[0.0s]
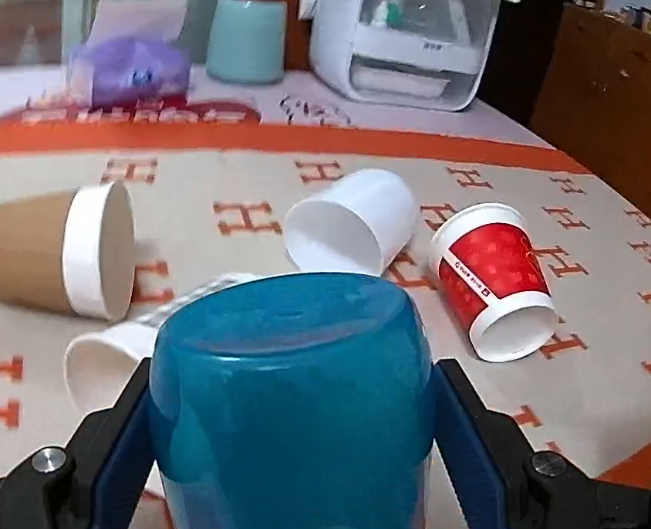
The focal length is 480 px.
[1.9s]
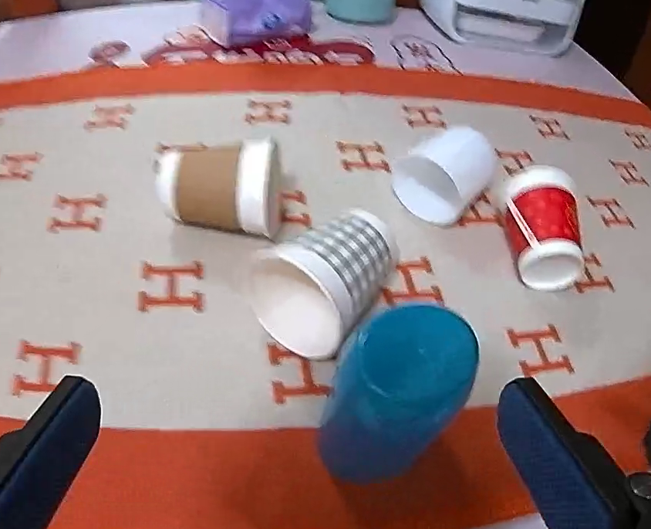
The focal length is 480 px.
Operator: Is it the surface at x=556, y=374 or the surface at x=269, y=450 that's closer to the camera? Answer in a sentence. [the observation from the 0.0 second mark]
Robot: Looking at the surface at x=556, y=374 and the surface at x=269, y=450, the camera sits closer to the surface at x=269, y=450.
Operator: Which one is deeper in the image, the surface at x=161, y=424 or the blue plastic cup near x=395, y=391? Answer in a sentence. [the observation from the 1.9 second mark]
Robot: Between the blue plastic cup near x=395, y=391 and the surface at x=161, y=424, the object deeper in the scene is the surface at x=161, y=424.
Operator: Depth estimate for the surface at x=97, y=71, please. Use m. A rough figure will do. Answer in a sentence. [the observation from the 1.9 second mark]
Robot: The camera is separated from the surface at x=97, y=71 by 0.53 m.
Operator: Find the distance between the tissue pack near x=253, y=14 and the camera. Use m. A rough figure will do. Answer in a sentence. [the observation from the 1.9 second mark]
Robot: The tissue pack near x=253, y=14 is at a depth of 0.57 m.
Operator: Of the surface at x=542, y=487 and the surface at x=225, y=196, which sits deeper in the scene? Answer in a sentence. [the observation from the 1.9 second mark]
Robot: Of the surface at x=542, y=487 and the surface at x=225, y=196, the one with the larger depth is the surface at x=225, y=196.
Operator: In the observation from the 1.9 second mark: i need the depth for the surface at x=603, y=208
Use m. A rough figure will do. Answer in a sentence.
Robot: From where the picture was taken, the surface at x=603, y=208 is about 0.45 m away.
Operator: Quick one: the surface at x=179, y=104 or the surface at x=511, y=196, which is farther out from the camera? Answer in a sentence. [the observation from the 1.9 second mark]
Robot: Of the surface at x=511, y=196 and the surface at x=179, y=104, the more distant from the viewpoint is the surface at x=179, y=104.
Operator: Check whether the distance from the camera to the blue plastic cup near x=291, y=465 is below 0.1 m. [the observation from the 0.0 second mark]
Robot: Yep
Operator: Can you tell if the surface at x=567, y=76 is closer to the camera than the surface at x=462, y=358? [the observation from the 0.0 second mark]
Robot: Nope
